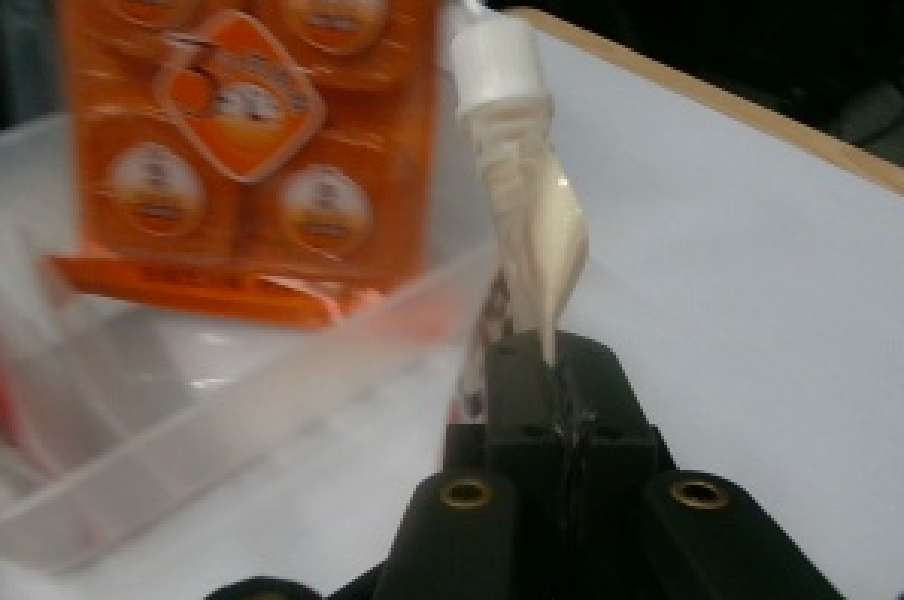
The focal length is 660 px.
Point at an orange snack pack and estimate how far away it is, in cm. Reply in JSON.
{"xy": [253, 98], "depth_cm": 25.3}
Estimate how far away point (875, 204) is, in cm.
33.2
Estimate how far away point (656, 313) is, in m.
0.296
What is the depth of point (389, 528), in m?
0.237
